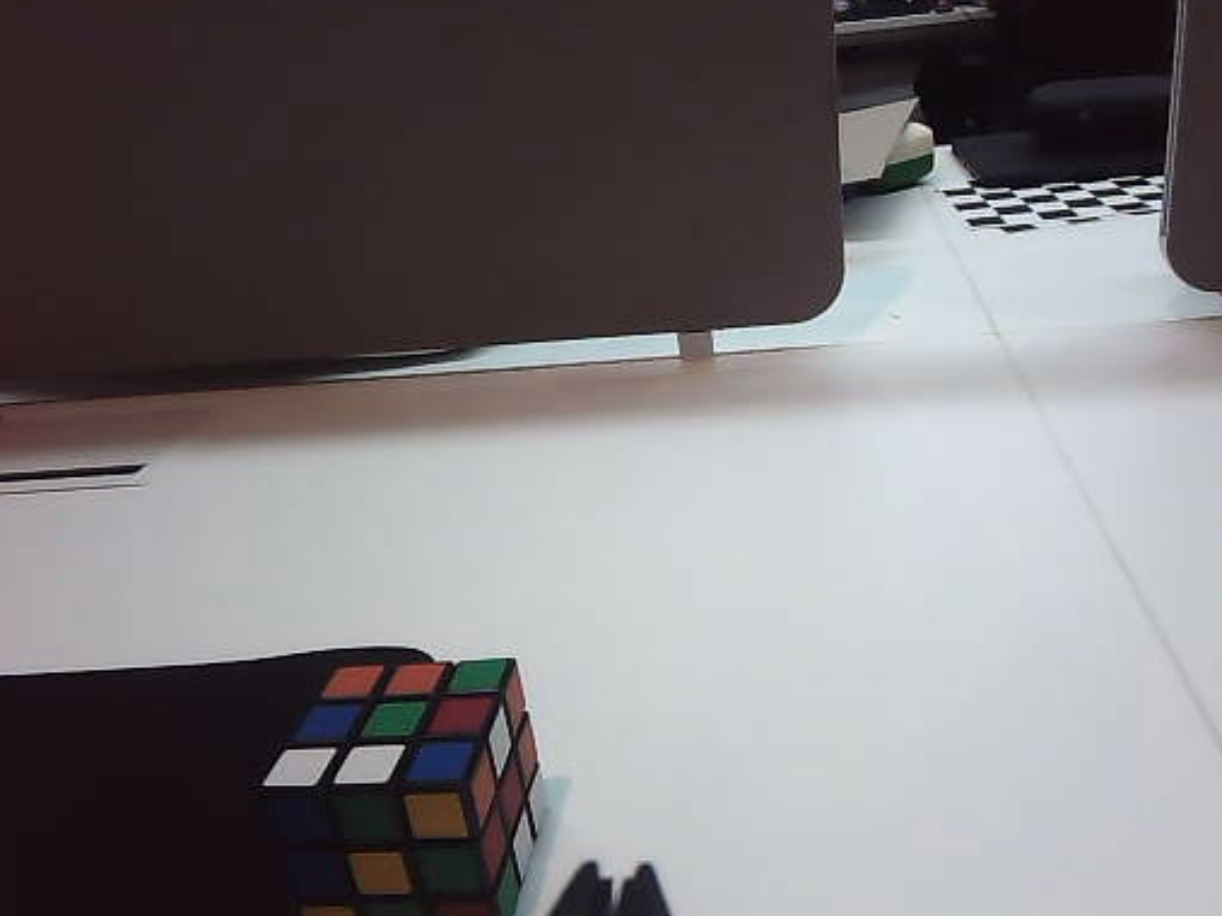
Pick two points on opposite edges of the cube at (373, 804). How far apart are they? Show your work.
Physical size ≈ 7.9 cm
Endpoints: (266, 807), (536, 801)
Apparent size = sqrt((536 - 266)^2 + (807 - 801)^2) = 270 px
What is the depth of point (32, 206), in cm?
70.7
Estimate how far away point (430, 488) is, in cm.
59.3
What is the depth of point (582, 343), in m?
0.800
